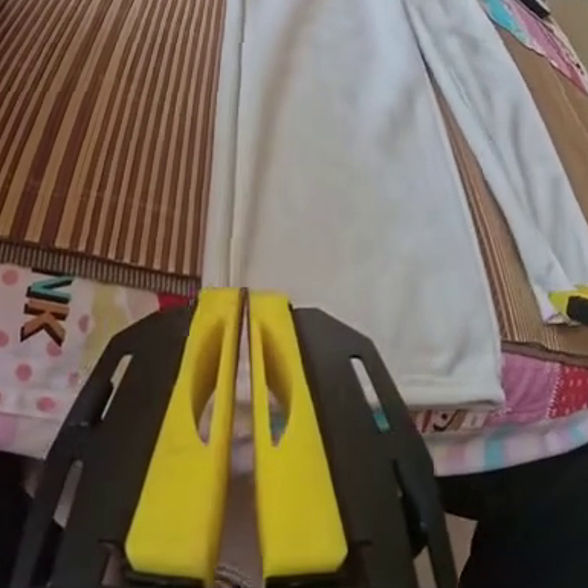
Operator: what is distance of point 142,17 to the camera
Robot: Roughly 12.6 inches.
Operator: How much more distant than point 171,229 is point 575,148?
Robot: Something like 21.0 inches.
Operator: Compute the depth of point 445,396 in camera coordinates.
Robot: About 12.5 inches.
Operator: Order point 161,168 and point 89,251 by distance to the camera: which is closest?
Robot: The closer one is point 89,251.
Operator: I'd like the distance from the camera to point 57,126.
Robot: About 9.7 inches from the camera.
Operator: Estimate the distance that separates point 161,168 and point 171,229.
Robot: approx 1.8 inches
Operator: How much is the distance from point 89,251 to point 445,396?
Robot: I get 10.7 inches.
